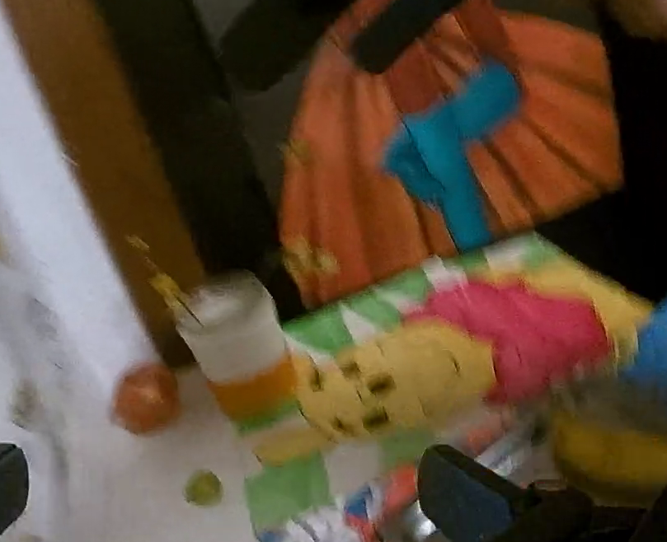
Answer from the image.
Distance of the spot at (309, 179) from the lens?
About 0.824 m.
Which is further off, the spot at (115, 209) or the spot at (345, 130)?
The spot at (345, 130) is farther.
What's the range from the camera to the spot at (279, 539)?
Its depth is about 0.393 m.
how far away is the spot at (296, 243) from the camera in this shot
It's roughly 0.851 m from the lens.
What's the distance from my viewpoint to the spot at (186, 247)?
About 0.583 m from the camera.
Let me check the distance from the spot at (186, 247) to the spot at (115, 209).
0.079 m or so.
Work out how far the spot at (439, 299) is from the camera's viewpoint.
Around 0.614 m.
